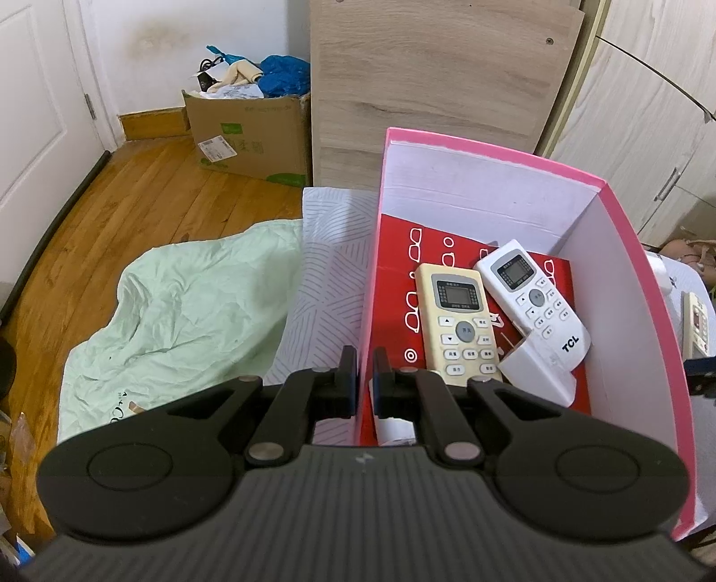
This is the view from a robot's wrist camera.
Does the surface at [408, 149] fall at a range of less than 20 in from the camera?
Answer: Yes.
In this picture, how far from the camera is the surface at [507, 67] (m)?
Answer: Approx. 0.448 m.
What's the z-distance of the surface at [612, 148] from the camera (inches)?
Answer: Approx. 19.4 in.
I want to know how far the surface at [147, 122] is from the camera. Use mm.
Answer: Approx. 941 mm.
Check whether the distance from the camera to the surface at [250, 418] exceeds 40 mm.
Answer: Yes.
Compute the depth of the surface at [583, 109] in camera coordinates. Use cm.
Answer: Approx. 44.8 cm.
